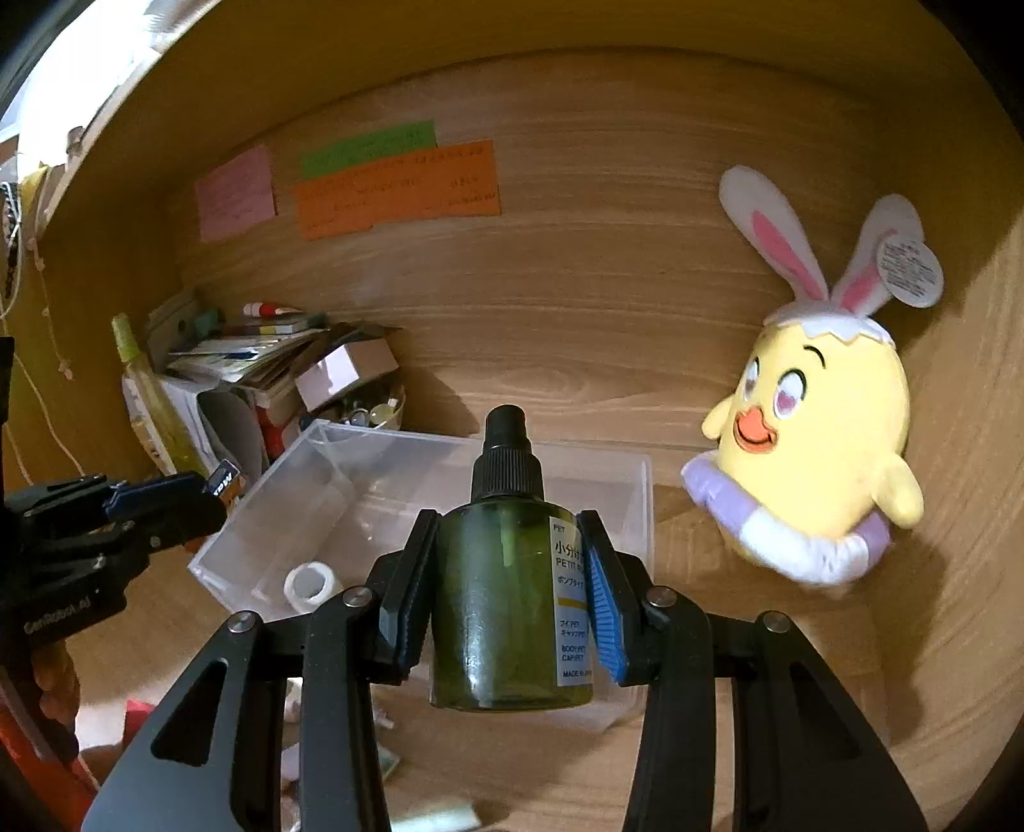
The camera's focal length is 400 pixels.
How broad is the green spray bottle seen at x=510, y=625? 0.036 m
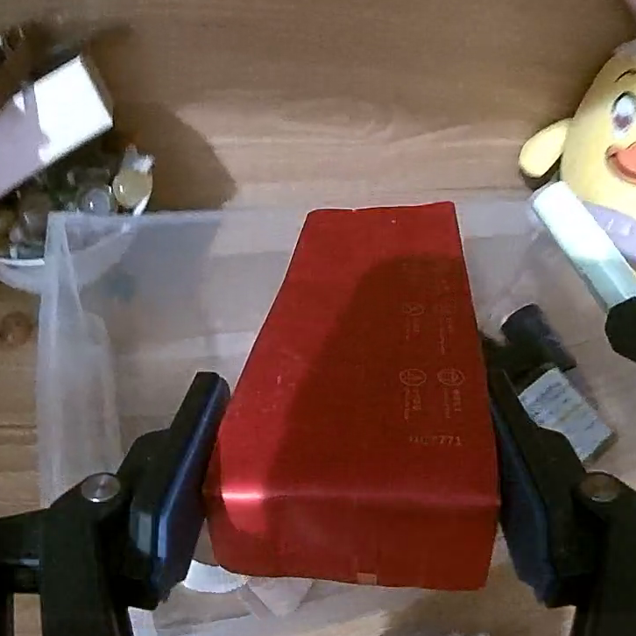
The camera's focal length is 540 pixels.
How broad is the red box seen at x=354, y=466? 0.052 m
